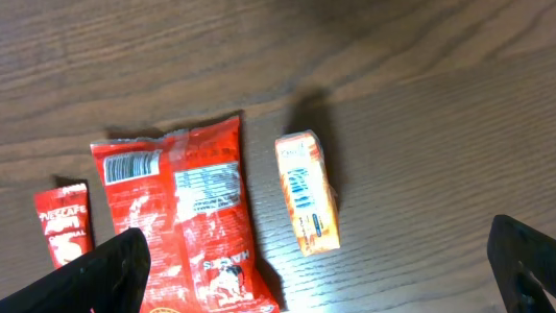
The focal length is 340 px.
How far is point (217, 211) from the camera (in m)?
0.235
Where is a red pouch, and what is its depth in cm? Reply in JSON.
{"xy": [61, 203], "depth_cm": 25.8}
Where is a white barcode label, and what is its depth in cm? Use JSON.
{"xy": [128, 166], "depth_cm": 23.5}
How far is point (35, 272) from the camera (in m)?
0.268
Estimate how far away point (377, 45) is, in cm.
25.8
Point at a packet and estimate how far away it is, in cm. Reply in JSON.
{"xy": [305, 185], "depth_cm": 20.8}
